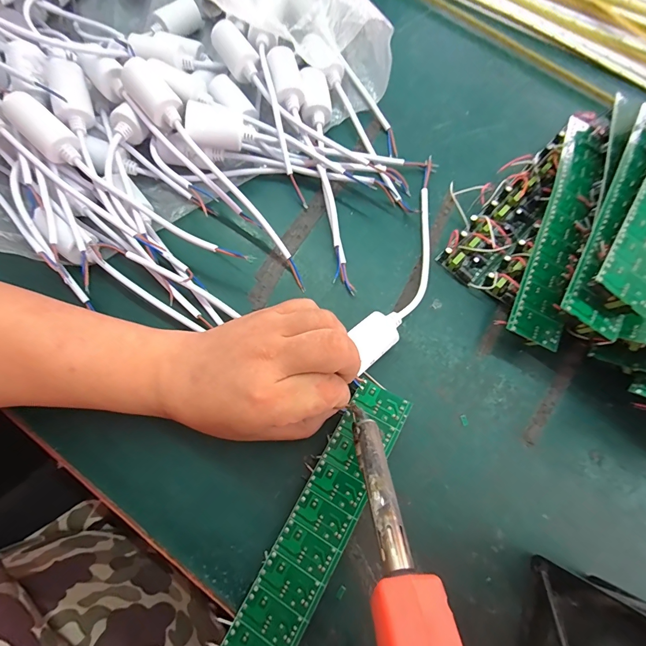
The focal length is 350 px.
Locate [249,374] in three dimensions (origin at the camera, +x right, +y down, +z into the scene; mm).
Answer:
(-40, 28, 192)

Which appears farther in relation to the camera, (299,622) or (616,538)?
(616,538)

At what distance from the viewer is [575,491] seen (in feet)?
0.794

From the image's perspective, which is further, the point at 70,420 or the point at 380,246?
the point at 380,246

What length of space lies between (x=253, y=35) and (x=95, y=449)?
37.4 cm

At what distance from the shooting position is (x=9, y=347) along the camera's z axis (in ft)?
0.665

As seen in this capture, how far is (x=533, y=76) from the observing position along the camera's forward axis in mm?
359

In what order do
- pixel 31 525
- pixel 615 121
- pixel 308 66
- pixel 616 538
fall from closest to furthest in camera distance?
pixel 616 538
pixel 615 121
pixel 308 66
pixel 31 525

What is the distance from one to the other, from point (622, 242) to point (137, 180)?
1.213 ft

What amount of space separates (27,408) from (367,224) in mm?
290

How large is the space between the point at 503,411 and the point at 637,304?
0.346ft

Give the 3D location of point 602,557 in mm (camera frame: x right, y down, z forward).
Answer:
(180, 151, 226)

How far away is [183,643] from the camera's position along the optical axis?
10.72 inches

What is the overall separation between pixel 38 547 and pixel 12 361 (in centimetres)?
22.0

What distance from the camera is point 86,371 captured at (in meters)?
0.212

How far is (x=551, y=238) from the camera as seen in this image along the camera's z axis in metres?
0.261

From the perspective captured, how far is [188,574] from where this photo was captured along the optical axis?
22.9 cm

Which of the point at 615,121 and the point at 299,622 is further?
the point at 615,121

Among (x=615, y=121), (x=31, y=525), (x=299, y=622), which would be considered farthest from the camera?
(x=31, y=525)

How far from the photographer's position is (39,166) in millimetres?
275

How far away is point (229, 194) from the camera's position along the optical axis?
0.314 m

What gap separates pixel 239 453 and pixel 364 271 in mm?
171

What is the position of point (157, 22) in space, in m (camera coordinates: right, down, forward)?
(-0.165, -0.300, 0.351)
